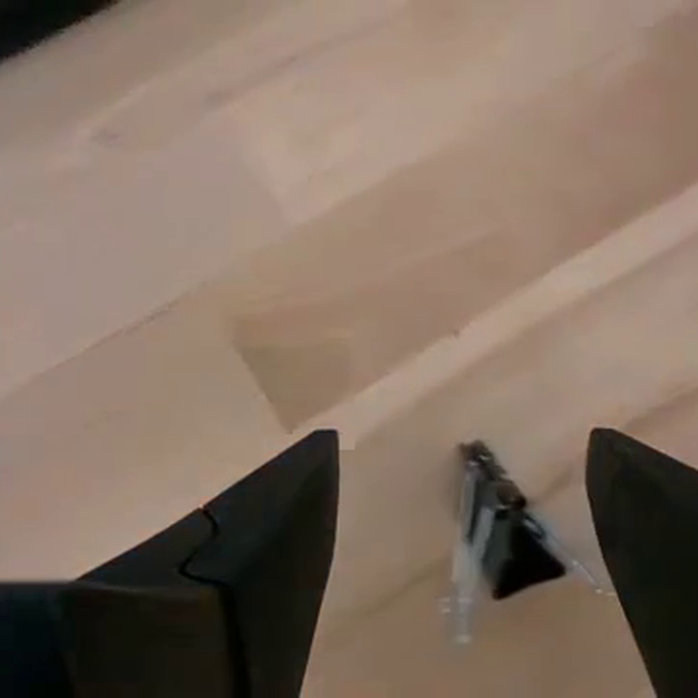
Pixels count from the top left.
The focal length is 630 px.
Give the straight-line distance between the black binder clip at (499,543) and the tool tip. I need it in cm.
5.1

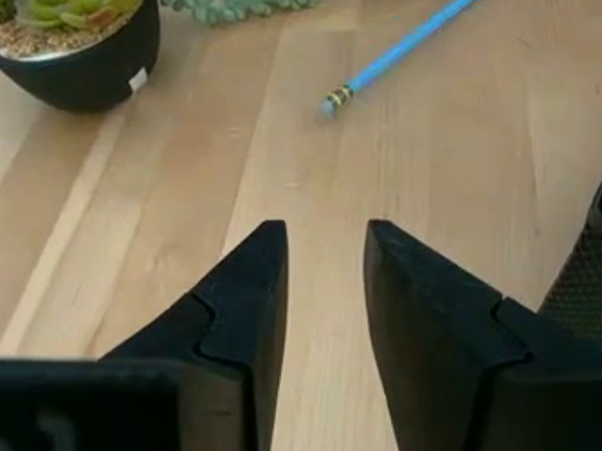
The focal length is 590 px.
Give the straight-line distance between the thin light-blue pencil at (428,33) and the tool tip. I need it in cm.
26.6

